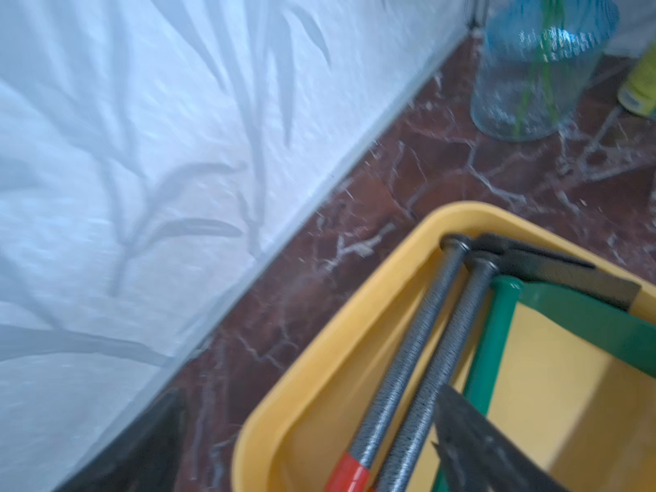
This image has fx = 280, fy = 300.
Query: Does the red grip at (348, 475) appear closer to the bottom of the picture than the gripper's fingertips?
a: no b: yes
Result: b: yes
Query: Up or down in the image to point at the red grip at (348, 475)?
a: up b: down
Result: b: down
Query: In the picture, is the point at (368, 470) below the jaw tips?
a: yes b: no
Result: a: yes
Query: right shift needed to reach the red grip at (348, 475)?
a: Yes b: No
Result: a: Yes
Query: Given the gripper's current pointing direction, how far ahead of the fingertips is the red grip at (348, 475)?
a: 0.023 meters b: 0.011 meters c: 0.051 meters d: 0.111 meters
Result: c: 0.051 meters
